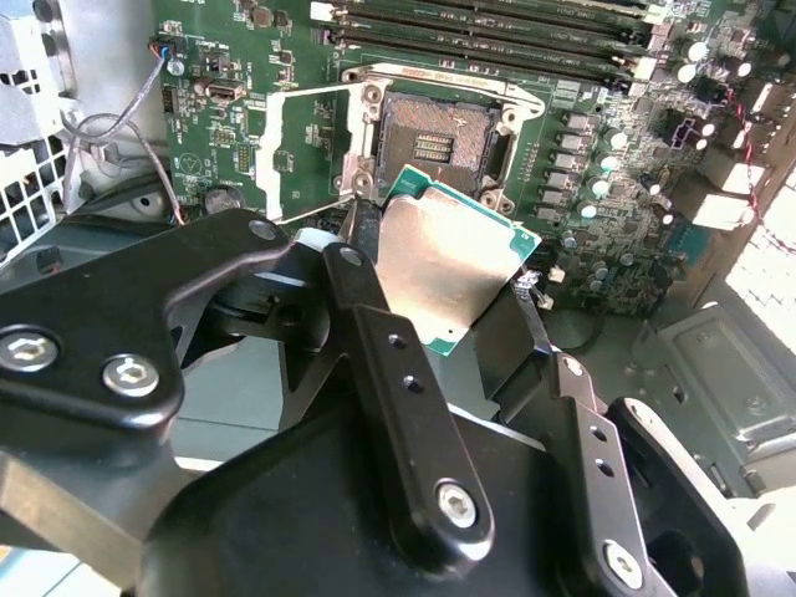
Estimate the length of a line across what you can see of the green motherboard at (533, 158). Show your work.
Physical size ≈ 30.8 cm
Opposite edges: (172, 158), (764, 158)
Apparent size = 764 − 172 = 592 px
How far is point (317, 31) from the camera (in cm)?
23.0
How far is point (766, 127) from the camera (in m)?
0.237
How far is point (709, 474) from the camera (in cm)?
20.8
